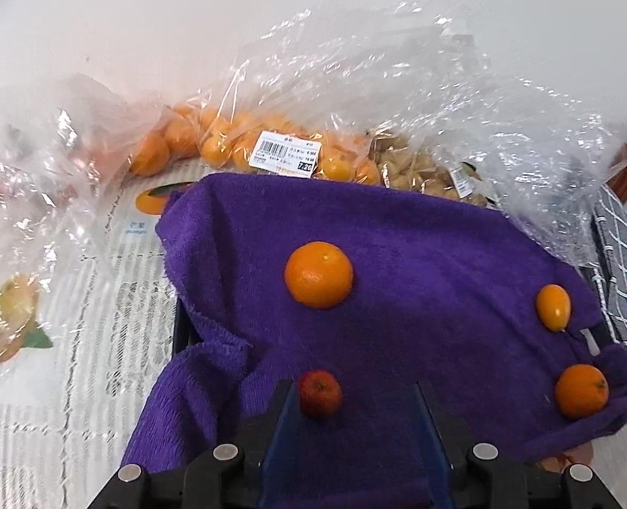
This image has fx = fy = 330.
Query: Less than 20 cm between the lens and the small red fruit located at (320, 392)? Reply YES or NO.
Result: YES.
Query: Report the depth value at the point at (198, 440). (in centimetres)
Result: Approximately 11.1 cm.
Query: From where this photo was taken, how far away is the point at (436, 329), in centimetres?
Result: Approximately 20.4 cm.
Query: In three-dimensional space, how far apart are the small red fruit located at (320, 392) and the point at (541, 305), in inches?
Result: Approximately 8.2 in.
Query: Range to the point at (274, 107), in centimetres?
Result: Approximately 28.9 cm.
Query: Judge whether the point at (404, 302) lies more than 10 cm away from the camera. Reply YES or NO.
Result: YES.
